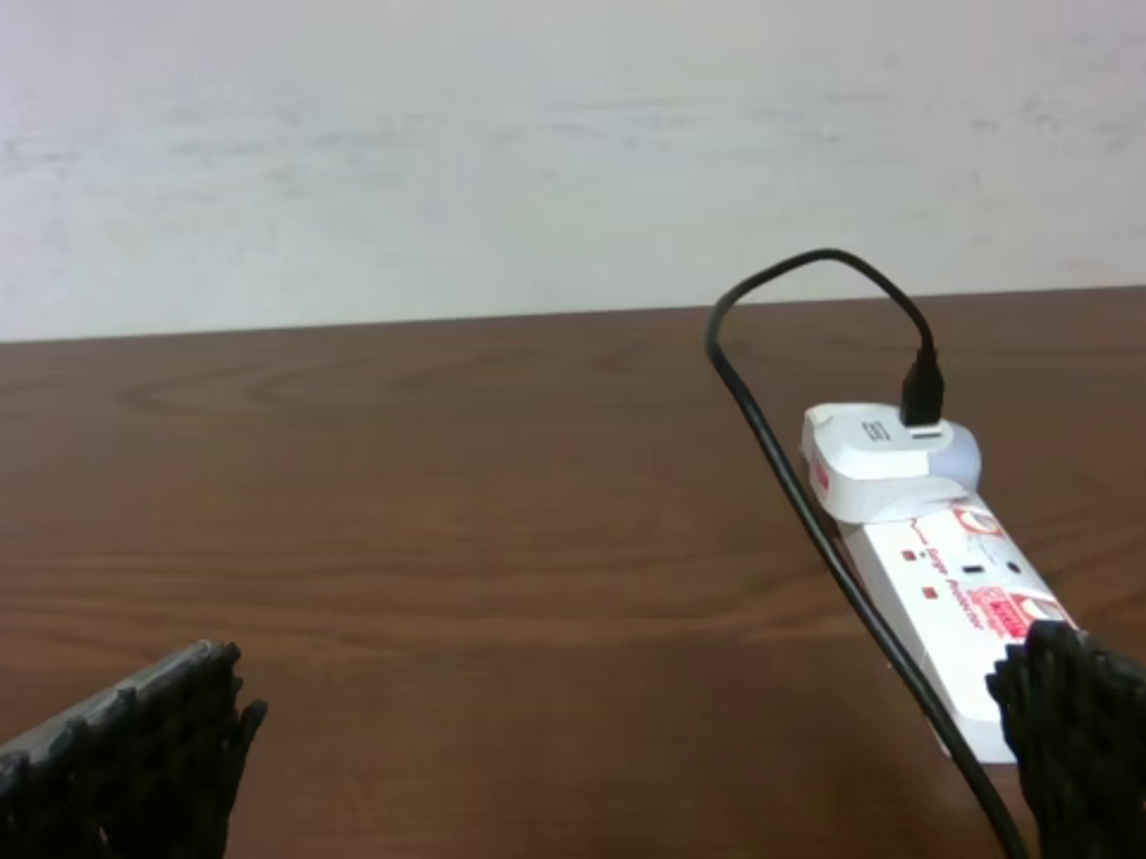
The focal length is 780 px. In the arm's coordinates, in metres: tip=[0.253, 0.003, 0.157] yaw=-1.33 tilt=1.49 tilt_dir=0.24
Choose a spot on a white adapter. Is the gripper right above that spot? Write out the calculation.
White adapter: pixel (886, 454)
Spot straight below the gripper: below the picture
Gap right in the picture ≈ 0.115 m
Gap up in the picture ≈ 0.217 m
Picture right, in the arm's axes = (cos(yaw), sin(yaw)) = (cos(-1.33), sin(-1.33)) = (0.238, -0.971)
Picture up, in the arm's axes = (-sin(yaw), cos(yaw)) = (0.971, 0.238)
Move = gap right · picture right + gap up · picture up = 0.115 · (0.238, -0.971) + 0.217 · (0.971, 0.238) = (0.238, -0.060) m
New position = tip + move = (0.253, 0.003) + (0.238, -0.060) = (0.491, -0.057) m
Length of the move = √(0.238² + (-0.060)²) = 0.245 m
Lined up (within 0.02 m)? 0.245 ≥ 0.02, so no
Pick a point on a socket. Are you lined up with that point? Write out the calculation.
Socket: pixel (956, 585)
Spot straight below the gripper: below the picture
Gap right in the picture ≈ 0.131 m
Gap up in the picture ≈ 0.170 m
Picture right, in the arm's axes = (cos(yaw), sin(yaw)) = (cos(-1.33), sin(-1.33)) = (0.238, -0.971)
Picture up, in the arm's axes = (-sin(yaw), cos(yaw)) = (0.971, 0.238)
Move = gap right · picture right + gap up · picture up = 0.131 · (0.238, -0.971) + 0.170 · (0.971, 0.238) = (0.196, -0.087) m
New position = tip + move = (0.253, 0.003) + (0.196, -0.087) = (0.449, -0.084) m
Length of the move = √(0.196² + (-0.087)²) = 0.214 m
Lined up (within 0.02 m)? 0.214 ≥ 0.02, so no
